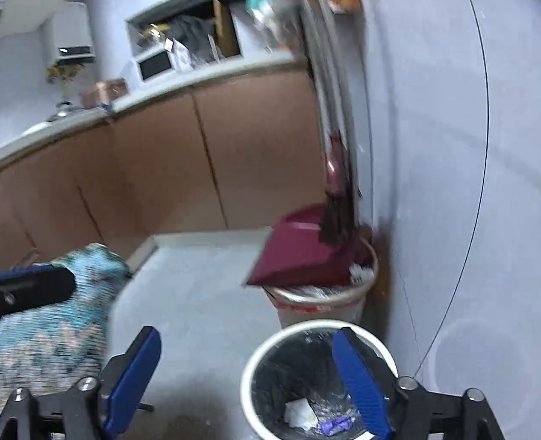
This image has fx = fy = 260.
Of pixel 48,308 and the black liner located at 276,378, which one is farther from the camera?
A. the black liner located at 276,378
B. pixel 48,308
Answer: A.
Of pixel 154,402 and the purple wrapper located at 334,425, which one is farther from the camera?
A. the purple wrapper located at 334,425
B. pixel 154,402
Answer: B.
Of pixel 156,391 and pixel 446,212, which one is farther from the camera?
A. pixel 156,391
B. pixel 446,212
Answer: A.
Of pixel 91,248 and pixel 84,212, which one is farther from the camera?
A. pixel 84,212
B. pixel 91,248
Answer: A.
distance from the purple wrapper located at 334,425 to the black liner located at 276,378?
A. 646 mm
B. 335 mm
C. 90 mm
D. 174 mm
Answer: D.
How far are pixel 446,212 and pixel 84,212 from each other?
A. 247 mm
B. 2381 mm
C. 525 mm
D. 1118 mm
Answer: D.
Could you estimate how far pixel 92,63 is from the camera?
A. 1296 mm
B. 869 mm
C. 1931 mm
Answer: A.
Tell me the distance between pixel 92,63 and pixel 48,308.
A. 3628 mm
B. 1870 mm
Answer: B.
